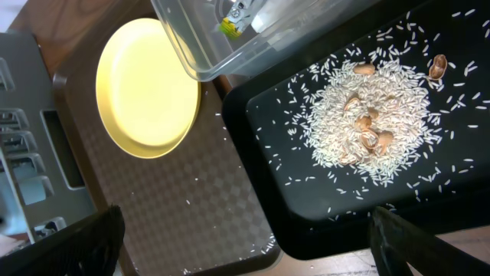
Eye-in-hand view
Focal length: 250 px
Relative to my gripper, is the pale-yellow plate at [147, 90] on the left or the right?
Left.
Break down the path from the hand to the brown tray at [197, 237] into its three gripper-frame parts.
0.063 meters left, 0.198 meters down and 0.183 meters forward.
Do you know how far the fingertips are from the black tray at [314, 238]?
0.205 meters.
Along the approach axis only, how far from the fingertips to the pale-yellow plate?
0.274 meters.
